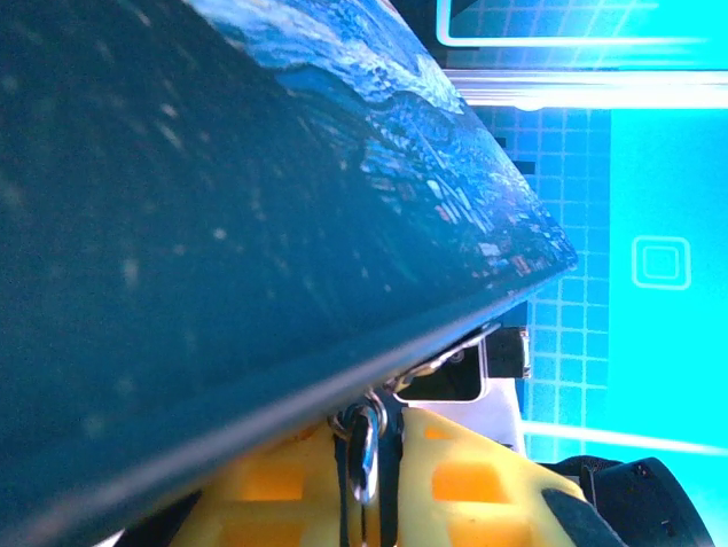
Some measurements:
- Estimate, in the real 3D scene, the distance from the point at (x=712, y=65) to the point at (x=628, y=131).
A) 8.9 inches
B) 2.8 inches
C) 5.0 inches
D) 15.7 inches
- C
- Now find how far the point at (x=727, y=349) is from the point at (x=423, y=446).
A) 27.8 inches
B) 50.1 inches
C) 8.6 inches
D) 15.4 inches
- A
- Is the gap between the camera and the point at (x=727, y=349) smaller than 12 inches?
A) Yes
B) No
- B
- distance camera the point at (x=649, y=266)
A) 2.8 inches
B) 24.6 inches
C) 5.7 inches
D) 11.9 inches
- B
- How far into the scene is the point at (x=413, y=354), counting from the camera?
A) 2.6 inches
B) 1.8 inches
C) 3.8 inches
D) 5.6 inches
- A
